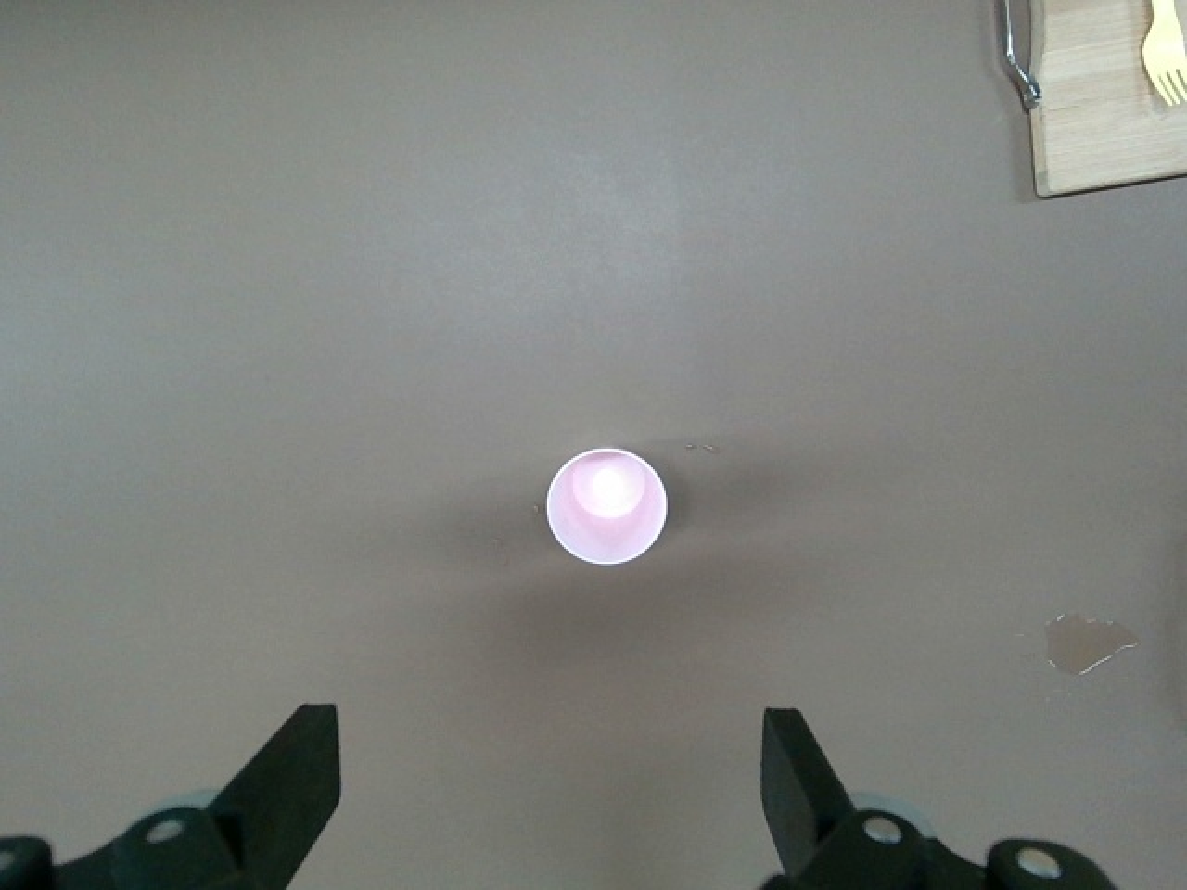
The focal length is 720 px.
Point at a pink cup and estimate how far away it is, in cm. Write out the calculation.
Location: (607, 499)
Edges: (548, 507), (666, 507)
Apparent span = 666 - 548 = 118 px
True span ≈ 8.6 cm
Distance = focal length * true span / apparent span = 720 * 8.6 / 118 = 52.5 cm
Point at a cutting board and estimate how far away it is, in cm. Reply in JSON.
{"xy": [1102, 128], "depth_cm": 49.7}
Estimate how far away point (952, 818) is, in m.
0.58
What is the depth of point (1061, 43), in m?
0.49
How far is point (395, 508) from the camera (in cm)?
54.5
